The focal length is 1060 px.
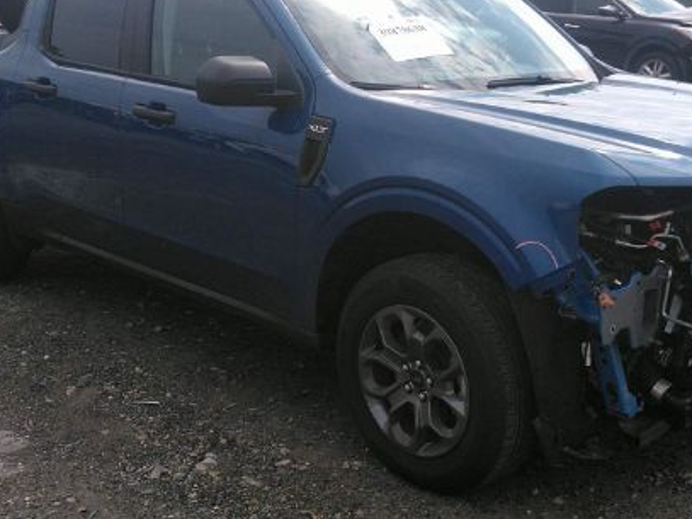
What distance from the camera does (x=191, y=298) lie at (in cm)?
464

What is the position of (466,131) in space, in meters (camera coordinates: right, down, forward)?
(0.39, -0.41, 3.43)

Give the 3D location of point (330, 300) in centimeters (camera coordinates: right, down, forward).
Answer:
(-6, 15, 397)

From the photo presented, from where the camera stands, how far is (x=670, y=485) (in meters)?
3.74

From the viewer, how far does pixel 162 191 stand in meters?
4.51

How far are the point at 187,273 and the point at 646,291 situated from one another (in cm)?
204

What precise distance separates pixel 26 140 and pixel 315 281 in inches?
83.4

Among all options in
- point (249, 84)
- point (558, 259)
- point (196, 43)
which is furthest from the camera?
point (196, 43)

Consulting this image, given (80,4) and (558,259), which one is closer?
(558,259)

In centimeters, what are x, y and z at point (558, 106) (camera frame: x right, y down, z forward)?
(75, -54, 374)

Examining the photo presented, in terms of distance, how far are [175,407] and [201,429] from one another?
0.81ft

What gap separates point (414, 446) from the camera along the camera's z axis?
364 cm

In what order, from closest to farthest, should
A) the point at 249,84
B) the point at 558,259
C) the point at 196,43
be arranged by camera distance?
1. the point at 558,259
2. the point at 249,84
3. the point at 196,43

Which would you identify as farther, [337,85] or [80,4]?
[80,4]

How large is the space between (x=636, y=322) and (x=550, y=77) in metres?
1.48

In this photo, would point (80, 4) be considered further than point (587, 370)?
Yes

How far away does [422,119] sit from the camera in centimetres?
356

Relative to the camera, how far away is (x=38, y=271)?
6.28 meters

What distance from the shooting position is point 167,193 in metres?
4.48

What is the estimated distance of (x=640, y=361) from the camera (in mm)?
3357

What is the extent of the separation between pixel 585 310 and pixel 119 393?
2.21 meters

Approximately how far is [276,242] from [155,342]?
1366mm

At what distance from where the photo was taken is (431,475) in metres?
3.59
